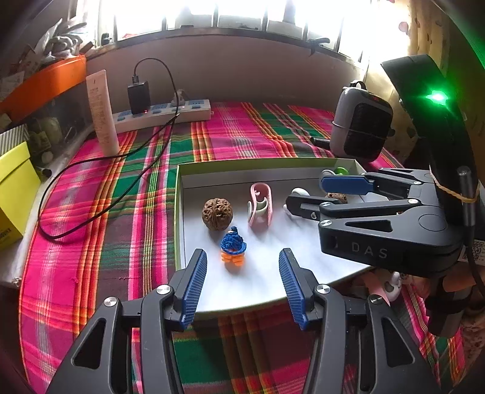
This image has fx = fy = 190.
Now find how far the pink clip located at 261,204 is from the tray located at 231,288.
It's about 0.085 m.
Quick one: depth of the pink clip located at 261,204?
0.184 m from the camera.
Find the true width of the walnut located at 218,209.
Roughly 0.028 m.
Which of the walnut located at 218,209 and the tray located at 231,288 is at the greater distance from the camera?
The walnut is further.
